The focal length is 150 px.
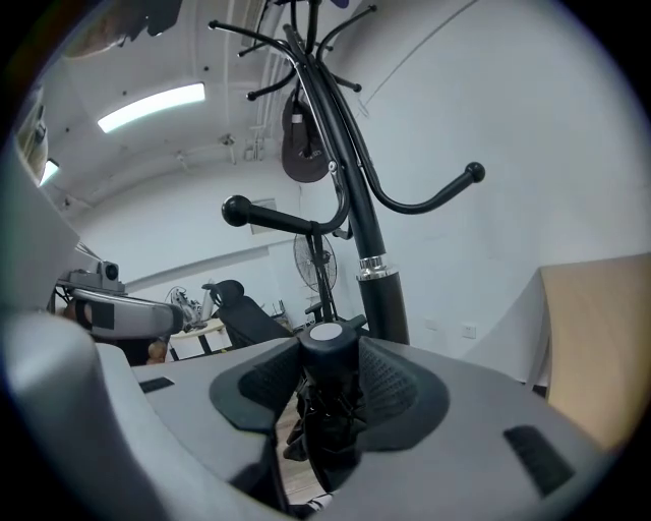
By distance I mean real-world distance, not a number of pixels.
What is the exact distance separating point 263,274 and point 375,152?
2401 millimetres

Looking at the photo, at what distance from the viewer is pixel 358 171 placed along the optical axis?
0.160 m

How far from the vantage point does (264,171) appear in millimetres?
2672

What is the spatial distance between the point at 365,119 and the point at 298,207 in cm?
202.1

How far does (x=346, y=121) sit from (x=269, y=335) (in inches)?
38.38

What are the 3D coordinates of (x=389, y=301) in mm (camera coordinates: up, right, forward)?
(-44, 67, 161)

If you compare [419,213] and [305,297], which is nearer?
[419,213]

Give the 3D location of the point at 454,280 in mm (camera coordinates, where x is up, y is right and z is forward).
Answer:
(-115, 765, 782)

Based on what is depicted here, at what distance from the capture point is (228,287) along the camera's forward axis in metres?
0.876

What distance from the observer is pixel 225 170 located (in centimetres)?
235.4

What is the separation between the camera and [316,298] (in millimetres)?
2923

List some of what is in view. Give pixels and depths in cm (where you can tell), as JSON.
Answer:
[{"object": "black coat stand", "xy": [371, 268], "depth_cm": 16.5}, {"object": "black folded umbrella", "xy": [329, 413]}]

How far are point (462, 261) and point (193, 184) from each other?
3.723 metres

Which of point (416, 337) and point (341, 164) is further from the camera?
point (416, 337)

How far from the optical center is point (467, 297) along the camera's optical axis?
71.4 cm

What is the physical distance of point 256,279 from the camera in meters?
2.529

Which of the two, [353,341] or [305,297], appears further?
[305,297]

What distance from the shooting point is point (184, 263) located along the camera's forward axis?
2.002 meters
